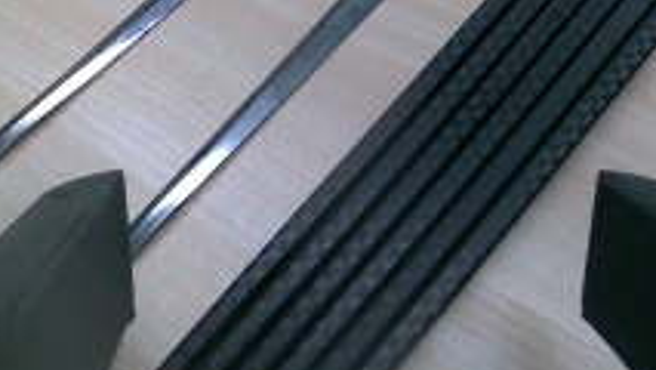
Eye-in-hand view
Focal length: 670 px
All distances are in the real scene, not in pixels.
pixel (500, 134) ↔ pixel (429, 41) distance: 3.1 cm
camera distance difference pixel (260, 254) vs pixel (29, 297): 6.5 cm
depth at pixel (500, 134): 14.0 cm
